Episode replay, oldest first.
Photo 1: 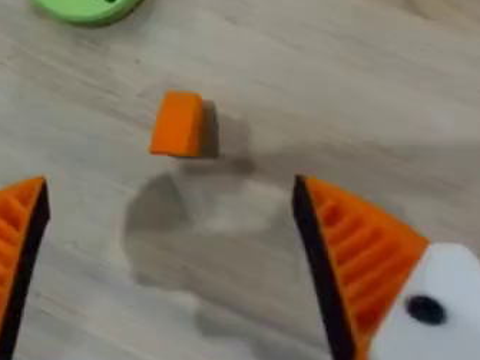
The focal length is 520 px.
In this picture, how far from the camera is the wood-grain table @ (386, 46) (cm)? 36.4cm
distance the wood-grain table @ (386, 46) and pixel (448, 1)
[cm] 4.9cm
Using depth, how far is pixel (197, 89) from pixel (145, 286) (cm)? 14.2cm
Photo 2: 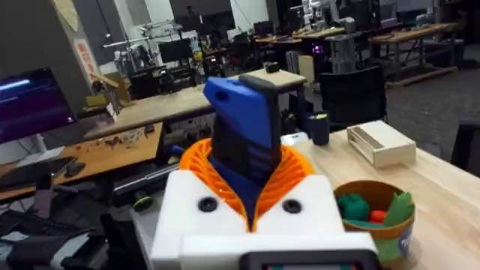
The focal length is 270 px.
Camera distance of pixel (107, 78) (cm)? 316.1cm
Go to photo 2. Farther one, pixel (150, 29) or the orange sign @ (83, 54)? pixel (150, 29)
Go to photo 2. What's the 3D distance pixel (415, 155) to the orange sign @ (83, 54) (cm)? 364.2cm
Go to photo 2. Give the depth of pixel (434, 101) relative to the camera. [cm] 325.1cm
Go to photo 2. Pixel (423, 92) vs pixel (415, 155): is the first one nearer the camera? no
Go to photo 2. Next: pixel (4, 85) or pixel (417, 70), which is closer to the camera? pixel (4, 85)
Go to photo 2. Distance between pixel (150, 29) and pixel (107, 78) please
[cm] 271.1cm
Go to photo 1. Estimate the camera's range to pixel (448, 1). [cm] 36.4cm
